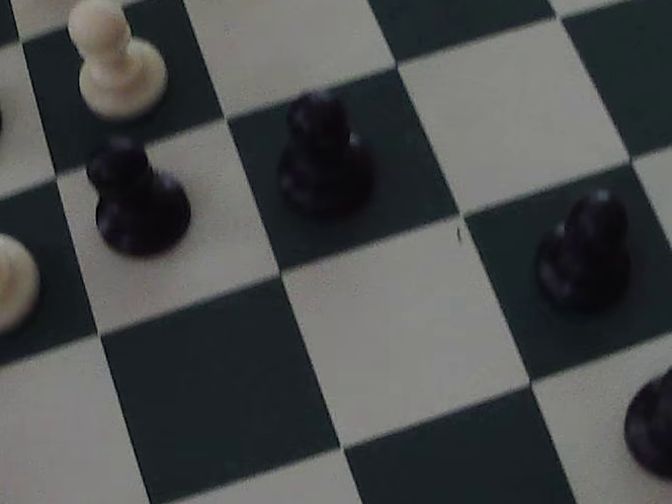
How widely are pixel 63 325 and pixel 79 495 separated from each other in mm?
32

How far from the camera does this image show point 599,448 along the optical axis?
0.707ft

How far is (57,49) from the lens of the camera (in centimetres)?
24.7

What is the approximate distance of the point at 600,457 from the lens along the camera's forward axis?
0.21 meters

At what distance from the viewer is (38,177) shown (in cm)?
23.8

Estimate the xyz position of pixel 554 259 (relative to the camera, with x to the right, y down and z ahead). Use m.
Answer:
(0.039, 0.001, 0.220)

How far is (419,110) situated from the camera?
23.8cm

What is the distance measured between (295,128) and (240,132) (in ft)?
0.08

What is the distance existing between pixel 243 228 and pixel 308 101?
0.101 ft

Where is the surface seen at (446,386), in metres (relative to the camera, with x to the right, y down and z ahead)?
(0.020, 0.024, 0.221)

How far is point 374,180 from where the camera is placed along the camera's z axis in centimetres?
23.4

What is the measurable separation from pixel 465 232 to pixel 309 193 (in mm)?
29

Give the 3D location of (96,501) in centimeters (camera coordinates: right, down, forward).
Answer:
(-4.2, 4.4, 21.7)

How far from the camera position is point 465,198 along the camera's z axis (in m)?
0.23

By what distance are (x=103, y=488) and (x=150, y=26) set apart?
93 mm

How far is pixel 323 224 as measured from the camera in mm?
231

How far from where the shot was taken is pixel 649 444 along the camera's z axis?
0.21 m

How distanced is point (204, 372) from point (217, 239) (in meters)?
0.03
